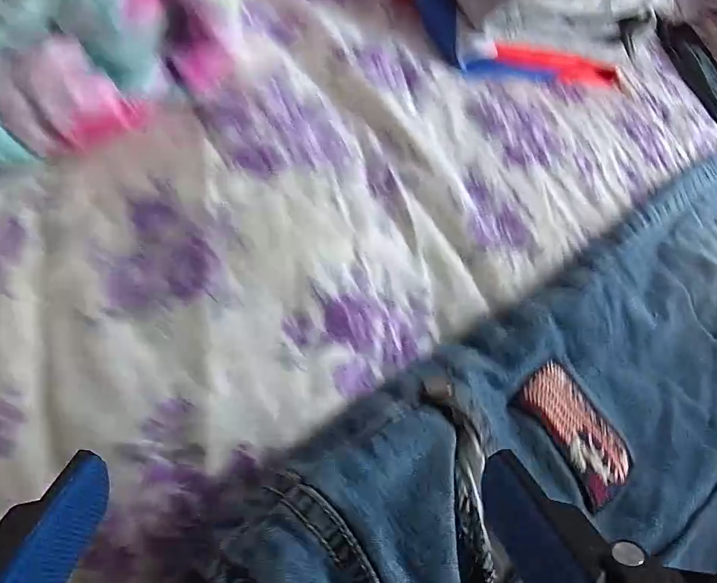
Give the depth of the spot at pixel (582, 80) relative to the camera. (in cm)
Somewhere near 32.4cm.

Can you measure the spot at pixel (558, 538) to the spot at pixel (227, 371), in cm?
It comes to 10.2cm.

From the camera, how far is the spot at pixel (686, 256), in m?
The camera is 0.258m from the spot at pixel (686, 256).

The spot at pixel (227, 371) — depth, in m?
Roughly 0.136m.

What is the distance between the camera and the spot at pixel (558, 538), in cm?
Approximately 7.3cm.

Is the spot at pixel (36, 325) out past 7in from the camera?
no

